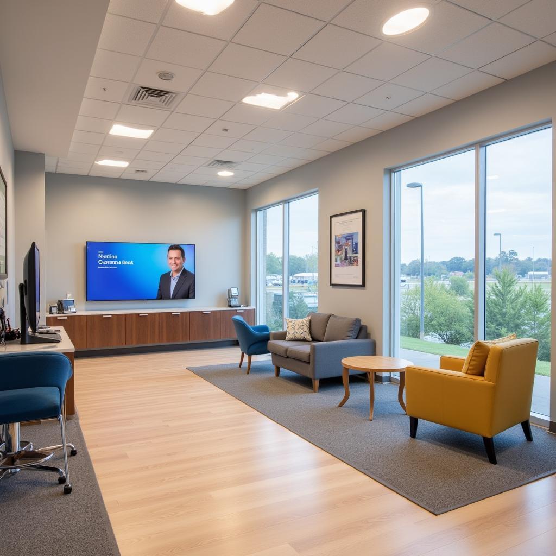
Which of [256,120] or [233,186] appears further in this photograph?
[233,186]

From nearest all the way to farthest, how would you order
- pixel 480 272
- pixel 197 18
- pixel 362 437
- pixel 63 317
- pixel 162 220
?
1. pixel 197 18
2. pixel 362 437
3. pixel 480 272
4. pixel 63 317
5. pixel 162 220

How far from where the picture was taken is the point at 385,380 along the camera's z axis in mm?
5934

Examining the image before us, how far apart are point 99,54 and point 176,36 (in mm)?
706

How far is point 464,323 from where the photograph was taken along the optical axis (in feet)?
16.1

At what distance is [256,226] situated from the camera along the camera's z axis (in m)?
9.32

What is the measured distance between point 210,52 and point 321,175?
11.7ft

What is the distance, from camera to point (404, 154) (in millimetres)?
5422

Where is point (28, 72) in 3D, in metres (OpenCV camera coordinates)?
(-1.97, -1.62, 3.63)

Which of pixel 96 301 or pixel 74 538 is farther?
pixel 96 301

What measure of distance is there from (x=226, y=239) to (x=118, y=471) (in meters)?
6.47

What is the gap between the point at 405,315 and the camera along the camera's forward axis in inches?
225

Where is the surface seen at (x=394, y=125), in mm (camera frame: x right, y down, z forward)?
(1387, -1821, 5484)

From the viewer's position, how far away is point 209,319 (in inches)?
334

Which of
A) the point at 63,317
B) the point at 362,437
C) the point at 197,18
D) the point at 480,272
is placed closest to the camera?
the point at 197,18

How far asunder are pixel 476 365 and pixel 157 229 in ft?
21.7

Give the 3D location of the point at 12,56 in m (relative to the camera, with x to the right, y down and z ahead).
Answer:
(-1.93, -1.61, 3.34)

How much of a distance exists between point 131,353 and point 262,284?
9.16 ft

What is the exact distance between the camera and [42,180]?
6215 mm

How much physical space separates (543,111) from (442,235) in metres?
1.65

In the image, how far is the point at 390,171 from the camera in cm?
584

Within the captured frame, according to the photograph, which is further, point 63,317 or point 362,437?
point 63,317

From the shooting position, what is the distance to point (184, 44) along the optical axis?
3523 mm
